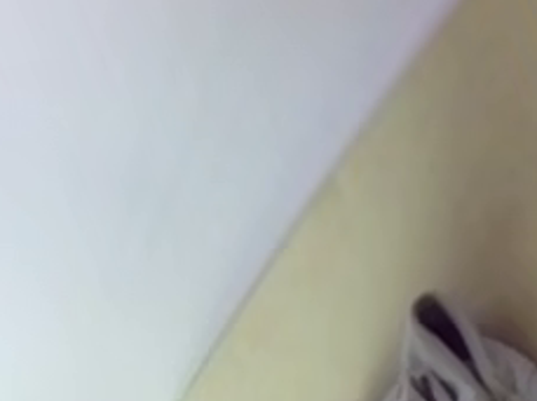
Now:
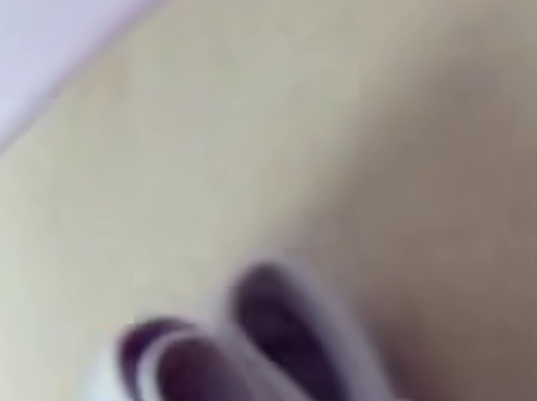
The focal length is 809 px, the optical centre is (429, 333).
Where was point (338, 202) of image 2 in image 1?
[430, 209]
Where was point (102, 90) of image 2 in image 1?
[330, 205]
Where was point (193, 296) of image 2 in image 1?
[388, 276]
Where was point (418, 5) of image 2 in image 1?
[439, 127]
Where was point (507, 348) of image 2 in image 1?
[486, 232]
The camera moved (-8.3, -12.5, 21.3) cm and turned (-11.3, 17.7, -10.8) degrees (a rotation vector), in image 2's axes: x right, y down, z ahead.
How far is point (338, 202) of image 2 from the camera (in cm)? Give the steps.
In image 1: (430, 209)
Lens distortion: small
Without the rotation = (430, 209) rotated by (11.3, -17.7, 10.8) degrees = (208, 6)
Parallax in y = 6 - 202 = -196 px
Pixels from centre = 6 - 333 = -327 px
Depth = (focal length * move down - pixels from centre * move ahead) / parallax = (809 * (-12.5) - (-327) * 21.3) / (-196) = (-10112.5 - (-6965.1)) / (-196) = -3147.4 / (-196) = 16.1 cm
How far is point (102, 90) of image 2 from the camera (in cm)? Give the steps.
In image 1: (330, 205)
Lens distortion: too large to triangulate
Depth by eye ≈ 23.1 cm
